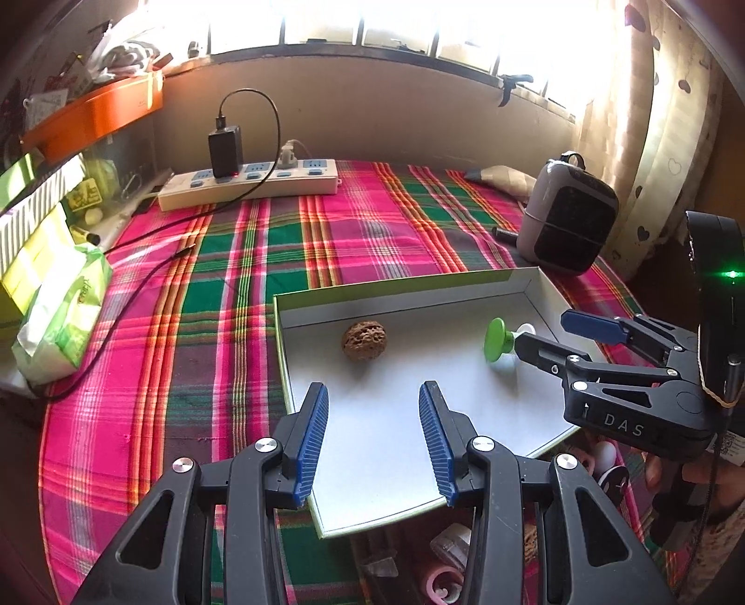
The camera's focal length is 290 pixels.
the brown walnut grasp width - 3 cm
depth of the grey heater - 25 cm
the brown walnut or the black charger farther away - The black charger
